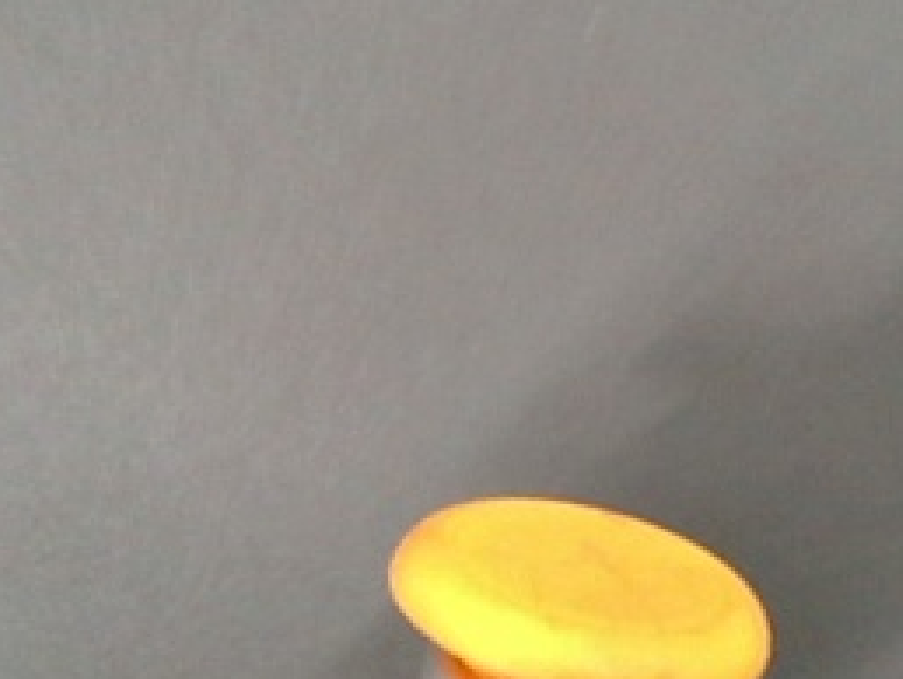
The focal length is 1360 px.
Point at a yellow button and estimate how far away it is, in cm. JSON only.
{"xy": [575, 603], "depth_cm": 13.0}
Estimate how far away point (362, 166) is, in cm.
19.0
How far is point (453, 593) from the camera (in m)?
0.128
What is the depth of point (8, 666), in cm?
20.6
